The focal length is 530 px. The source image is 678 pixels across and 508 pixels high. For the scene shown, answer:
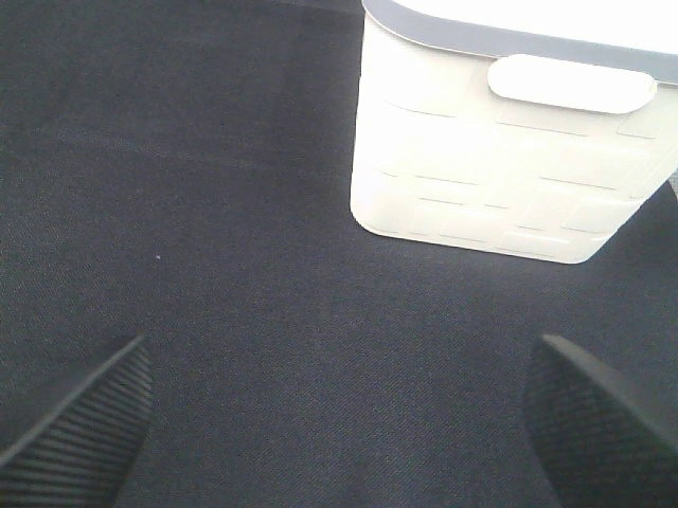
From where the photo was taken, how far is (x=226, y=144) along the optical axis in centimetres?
50.0

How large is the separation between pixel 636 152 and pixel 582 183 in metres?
0.038

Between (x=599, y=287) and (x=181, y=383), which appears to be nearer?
(x=181, y=383)

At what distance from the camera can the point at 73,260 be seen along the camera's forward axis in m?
0.405

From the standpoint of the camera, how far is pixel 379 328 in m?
0.395

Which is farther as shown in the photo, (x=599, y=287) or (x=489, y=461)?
(x=599, y=287)

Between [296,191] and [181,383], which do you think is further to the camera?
[296,191]

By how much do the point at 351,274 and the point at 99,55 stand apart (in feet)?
1.213

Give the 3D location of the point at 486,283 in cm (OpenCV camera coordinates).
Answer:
(12.0, 3.8, 43.1)

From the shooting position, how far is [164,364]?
362mm

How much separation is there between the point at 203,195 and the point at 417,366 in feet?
0.753

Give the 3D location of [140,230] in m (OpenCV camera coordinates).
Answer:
(-0.160, -0.004, 0.429)

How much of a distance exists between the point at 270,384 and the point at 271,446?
4.0cm

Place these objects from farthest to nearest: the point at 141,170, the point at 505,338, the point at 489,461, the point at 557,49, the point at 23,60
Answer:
1. the point at 23,60
2. the point at 141,170
3. the point at 505,338
4. the point at 489,461
5. the point at 557,49

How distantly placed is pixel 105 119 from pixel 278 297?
0.255 meters

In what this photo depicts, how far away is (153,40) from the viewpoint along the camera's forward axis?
0.587 metres

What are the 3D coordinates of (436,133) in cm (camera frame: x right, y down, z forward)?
(6.2, -6.5, 33.8)

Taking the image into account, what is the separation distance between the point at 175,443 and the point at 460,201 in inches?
9.96

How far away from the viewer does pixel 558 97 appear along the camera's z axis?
296mm

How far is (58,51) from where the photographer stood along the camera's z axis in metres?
0.559

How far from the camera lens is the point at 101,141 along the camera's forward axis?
486mm

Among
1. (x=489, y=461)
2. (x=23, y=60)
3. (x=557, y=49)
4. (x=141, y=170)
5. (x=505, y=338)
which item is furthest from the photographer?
(x=23, y=60)

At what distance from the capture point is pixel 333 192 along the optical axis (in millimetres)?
476
